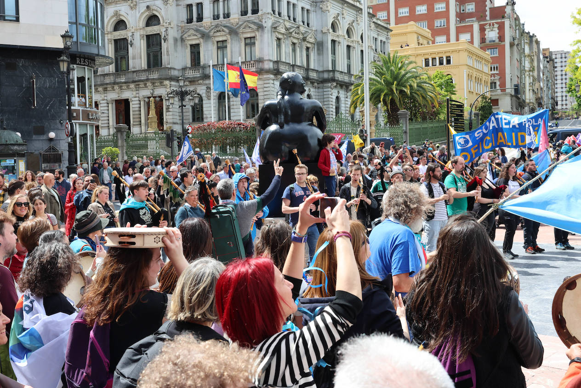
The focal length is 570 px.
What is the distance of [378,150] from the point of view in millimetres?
26975

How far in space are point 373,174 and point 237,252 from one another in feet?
28.1

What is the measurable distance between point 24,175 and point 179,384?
15.4m

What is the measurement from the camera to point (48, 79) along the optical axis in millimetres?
28204

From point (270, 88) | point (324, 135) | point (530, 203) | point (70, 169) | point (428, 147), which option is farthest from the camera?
point (270, 88)

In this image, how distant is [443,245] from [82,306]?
198 centimetres

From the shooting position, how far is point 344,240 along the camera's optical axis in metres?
2.68

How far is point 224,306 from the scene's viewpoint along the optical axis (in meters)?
2.54

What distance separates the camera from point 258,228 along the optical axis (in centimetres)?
1099

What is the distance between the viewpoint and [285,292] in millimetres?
2584

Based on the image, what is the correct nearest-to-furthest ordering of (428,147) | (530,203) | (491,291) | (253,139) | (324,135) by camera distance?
(491,291) → (530,203) → (324,135) → (428,147) → (253,139)

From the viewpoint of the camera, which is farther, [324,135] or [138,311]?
[324,135]

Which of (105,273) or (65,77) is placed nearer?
(105,273)

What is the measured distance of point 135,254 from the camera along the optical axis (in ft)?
10.2

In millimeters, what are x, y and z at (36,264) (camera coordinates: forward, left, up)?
(3680, 1621, -449)

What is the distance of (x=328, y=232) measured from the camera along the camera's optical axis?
10.6 feet

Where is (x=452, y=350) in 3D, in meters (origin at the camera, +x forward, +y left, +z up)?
(2.80, -0.79, -0.76)

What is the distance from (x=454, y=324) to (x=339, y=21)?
203ft

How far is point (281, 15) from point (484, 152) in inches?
1711

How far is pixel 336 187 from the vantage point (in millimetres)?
12783

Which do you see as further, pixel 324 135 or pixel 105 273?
pixel 324 135

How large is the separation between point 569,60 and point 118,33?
42.4m

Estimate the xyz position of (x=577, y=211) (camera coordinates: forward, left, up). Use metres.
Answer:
(3.94, -1.97, -0.12)
